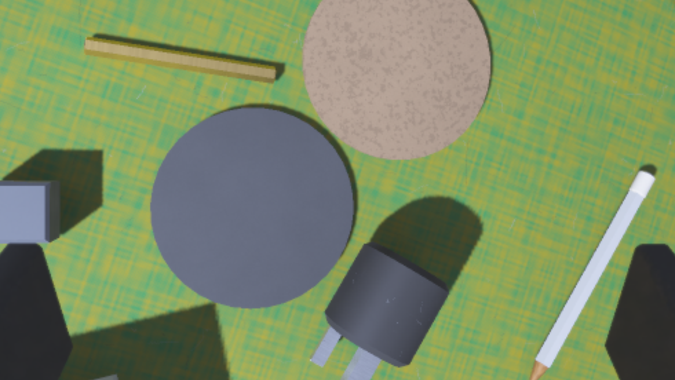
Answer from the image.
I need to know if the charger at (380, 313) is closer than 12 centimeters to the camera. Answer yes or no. No.
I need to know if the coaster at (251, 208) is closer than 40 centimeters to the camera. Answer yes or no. Yes.
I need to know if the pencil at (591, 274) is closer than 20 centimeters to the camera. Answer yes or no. No.
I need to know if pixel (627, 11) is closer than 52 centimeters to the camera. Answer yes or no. Yes.
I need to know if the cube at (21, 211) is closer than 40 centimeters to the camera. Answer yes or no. Yes.
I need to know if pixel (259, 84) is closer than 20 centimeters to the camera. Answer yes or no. No.
